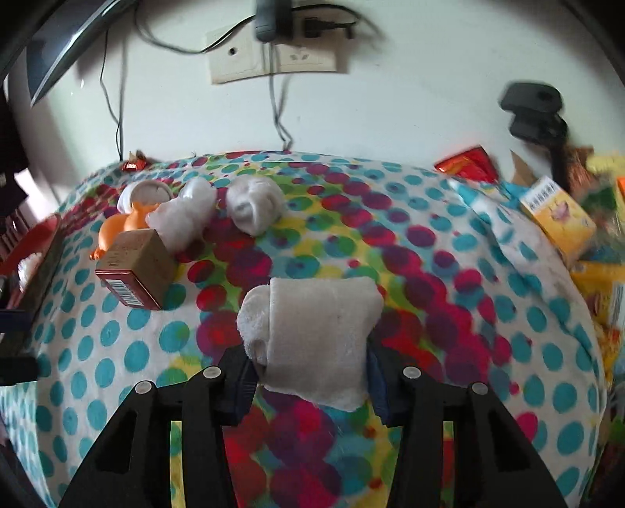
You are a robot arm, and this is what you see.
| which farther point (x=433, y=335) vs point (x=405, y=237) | Point (x=405, y=237) |
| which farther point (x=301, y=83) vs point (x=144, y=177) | Point (x=144, y=177) |
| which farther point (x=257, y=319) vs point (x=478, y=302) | Point (x=478, y=302) |
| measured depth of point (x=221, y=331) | 14.1 centimeters |
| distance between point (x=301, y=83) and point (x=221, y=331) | 28.3 centimeters |
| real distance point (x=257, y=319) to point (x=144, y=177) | 38.6 centimeters |
